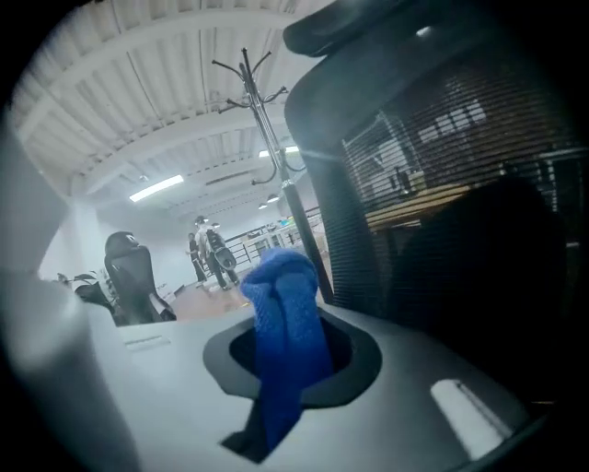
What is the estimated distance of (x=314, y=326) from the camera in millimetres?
73

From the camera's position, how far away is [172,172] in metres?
2.682

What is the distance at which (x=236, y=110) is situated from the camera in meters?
1.800

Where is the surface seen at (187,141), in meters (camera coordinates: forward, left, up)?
(1.663, 1.772, 1.512)

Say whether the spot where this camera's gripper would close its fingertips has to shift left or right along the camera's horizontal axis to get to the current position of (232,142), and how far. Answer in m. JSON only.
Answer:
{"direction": "left", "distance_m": 1.489}

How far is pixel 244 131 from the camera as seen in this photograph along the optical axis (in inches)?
99.52

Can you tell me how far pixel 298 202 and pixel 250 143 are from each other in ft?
11.794

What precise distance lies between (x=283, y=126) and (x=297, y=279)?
334.8cm

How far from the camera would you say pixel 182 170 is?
2828 millimetres

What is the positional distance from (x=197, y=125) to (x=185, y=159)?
1311mm

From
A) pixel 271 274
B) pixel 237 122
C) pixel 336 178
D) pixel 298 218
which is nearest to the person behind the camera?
pixel 271 274

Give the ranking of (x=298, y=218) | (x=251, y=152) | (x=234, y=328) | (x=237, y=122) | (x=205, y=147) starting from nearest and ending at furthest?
1. (x=234, y=328)
2. (x=298, y=218)
3. (x=237, y=122)
4. (x=205, y=147)
5. (x=251, y=152)

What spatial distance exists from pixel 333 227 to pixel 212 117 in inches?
110.94

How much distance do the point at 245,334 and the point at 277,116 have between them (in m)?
3.016

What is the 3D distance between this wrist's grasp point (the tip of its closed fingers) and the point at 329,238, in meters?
0.098

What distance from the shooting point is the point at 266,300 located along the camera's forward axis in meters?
0.077

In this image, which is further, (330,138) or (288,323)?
(330,138)

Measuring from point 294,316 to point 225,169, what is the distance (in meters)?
4.651

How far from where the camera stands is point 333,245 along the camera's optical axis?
0.172 meters

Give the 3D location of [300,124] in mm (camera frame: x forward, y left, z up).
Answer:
(199, -7, 185)

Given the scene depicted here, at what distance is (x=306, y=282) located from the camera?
8.6 centimetres

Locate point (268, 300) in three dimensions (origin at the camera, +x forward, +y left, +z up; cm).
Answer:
(7.7, 1.7, -3.9)

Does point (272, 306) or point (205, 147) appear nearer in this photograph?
point (272, 306)

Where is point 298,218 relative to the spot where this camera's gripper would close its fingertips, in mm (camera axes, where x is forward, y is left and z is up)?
(412, -16, 115)

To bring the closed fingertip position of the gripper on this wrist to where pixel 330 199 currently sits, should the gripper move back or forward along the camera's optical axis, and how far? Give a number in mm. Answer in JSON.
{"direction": "forward", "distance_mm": 66}

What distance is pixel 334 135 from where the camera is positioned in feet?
0.528

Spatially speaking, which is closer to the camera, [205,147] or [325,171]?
[325,171]
